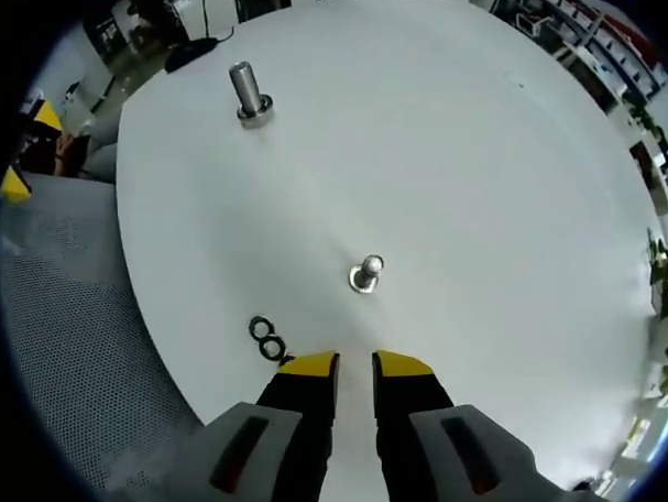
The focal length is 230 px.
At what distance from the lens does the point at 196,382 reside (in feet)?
0.461

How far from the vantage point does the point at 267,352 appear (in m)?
0.145

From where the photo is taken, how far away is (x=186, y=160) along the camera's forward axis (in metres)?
0.188

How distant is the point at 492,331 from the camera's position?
141 mm

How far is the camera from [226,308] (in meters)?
0.154

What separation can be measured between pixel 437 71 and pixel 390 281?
276 mm

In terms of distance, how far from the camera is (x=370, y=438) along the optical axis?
128mm

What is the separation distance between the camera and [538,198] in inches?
6.53

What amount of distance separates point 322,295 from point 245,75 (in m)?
0.183

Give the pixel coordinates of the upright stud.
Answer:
(365, 274)

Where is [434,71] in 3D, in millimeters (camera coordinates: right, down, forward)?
(124, -231, 211)

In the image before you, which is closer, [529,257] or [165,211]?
[529,257]

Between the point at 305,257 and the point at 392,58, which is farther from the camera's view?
the point at 392,58

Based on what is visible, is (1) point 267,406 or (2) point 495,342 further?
(2) point 495,342

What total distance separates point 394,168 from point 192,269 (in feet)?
0.596

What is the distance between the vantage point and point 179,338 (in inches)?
5.87

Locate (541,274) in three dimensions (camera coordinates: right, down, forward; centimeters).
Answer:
(18.9, 2.2, 14.9)

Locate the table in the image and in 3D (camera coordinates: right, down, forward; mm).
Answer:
(472, 152), at (130, -94, 178)

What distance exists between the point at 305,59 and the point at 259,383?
34.4 cm
